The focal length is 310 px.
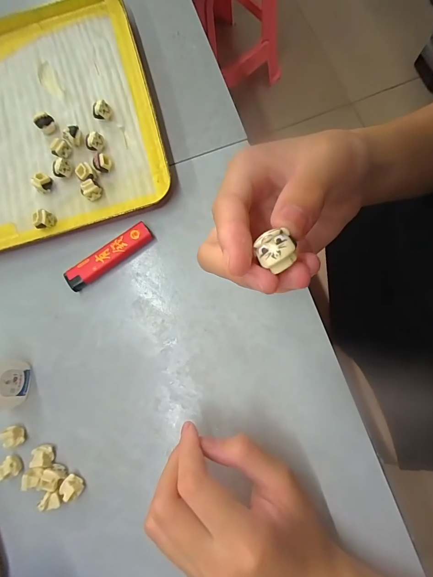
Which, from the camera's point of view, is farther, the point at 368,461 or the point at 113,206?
the point at 113,206

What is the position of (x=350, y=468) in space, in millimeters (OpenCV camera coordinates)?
(97, 130, 223)

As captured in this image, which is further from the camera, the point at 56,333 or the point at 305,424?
the point at 56,333

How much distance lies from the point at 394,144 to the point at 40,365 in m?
0.318

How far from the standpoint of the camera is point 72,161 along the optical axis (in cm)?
28.4

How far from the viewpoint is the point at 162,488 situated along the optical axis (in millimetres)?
168

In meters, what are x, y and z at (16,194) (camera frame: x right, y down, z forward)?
(-0.181, -0.086, 0.282)

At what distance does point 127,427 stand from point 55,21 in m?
0.391

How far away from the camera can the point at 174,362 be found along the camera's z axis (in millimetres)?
247

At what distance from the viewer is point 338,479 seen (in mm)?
223

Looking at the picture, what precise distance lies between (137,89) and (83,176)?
0.327 feet

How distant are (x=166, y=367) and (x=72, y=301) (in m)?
0.097

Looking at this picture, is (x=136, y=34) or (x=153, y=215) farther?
(x=136, y=34)

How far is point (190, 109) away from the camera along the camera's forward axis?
0.953ft

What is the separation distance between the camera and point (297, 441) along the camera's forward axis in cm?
22.8

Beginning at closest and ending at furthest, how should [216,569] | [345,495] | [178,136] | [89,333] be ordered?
[216,569]
[345,495]
[89,333]
[178,136]

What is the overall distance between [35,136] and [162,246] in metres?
0.167

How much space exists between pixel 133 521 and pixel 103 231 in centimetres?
22.7

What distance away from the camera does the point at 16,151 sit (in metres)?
0.293

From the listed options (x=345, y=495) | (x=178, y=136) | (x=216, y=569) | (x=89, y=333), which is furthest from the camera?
(x=178, y=136)

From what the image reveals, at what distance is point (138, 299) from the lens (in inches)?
10.20

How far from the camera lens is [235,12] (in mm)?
1135

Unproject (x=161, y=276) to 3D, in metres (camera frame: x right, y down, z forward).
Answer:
(-0.047, -0.010, 0.263)
